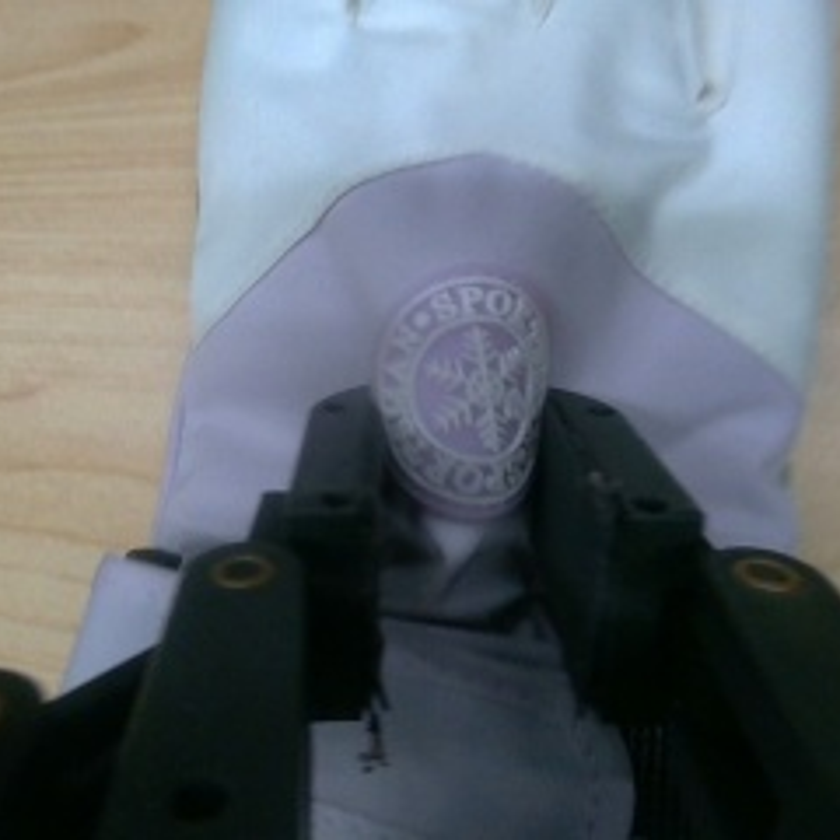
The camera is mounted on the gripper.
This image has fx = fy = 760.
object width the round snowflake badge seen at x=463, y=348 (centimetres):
2.1
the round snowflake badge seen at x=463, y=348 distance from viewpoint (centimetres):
9.3
